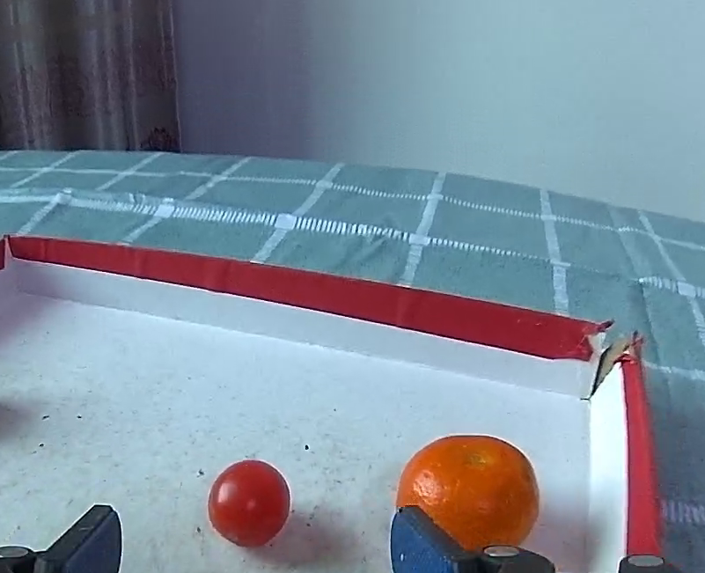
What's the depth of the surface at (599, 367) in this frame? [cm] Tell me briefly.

The surface at (599, 367) is at a depth of 27.2 centimetres.

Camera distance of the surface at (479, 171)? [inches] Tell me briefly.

The estimated depth of the surface at (479, 171) from the camera is 43.2 inches.

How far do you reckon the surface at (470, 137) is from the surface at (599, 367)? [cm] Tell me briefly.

The estimated distance from the surface at (599, 367) to the surface at (470, 137) is 86.5 centimetres.

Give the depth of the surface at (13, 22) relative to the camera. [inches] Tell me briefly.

Looking through the camera, the surface at (13, 22) is about 35.1 inches away.

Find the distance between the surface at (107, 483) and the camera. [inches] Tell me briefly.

The surface at (107, 483) appears at a camera distance of 8.4 inches.

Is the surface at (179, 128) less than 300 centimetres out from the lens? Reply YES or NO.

YES

